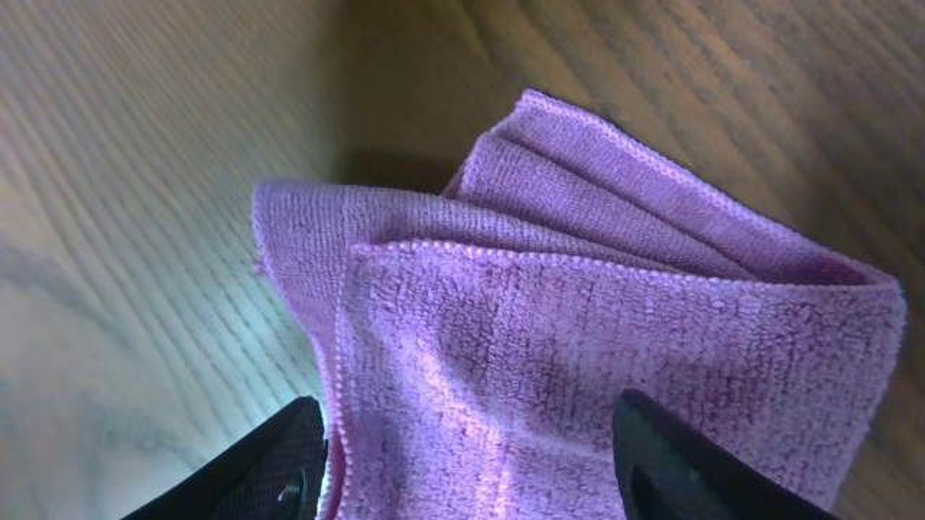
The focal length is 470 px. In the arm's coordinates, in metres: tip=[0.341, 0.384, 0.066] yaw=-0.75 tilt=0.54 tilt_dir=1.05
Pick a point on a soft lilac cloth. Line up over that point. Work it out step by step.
Soft lilac cloth: at (573, 282)
Where the gripper would land: (479, 387)
Offset right in the image: about 0.028 m
Offset up in the image: about 0.032 m
Image right, in the arm's axes = (cos(yaw), sin(yaw)) = (cos(-0.75), sin(-0.75)) = (0.732, -0.682)
Image up, in the arm's axes = (-sin(yaw), cos(yaw)) = (0.682, 0.732)
Move = offset right * image right + offset up * image up = 0.028 * (0.732, -0.682) + 0.032 * (0.682, 0.732) = (0.042, 0.004) m
Goal = tip + move = (0.341, 0.384) + (0.042, 0.004) = (0.383, 0.388) m
Length of the move = sqrt(0.042^2 + 0.004^2) = 0.042 m
Lined up already (within 0.02 m)? 0.042 >= 0.02, so no
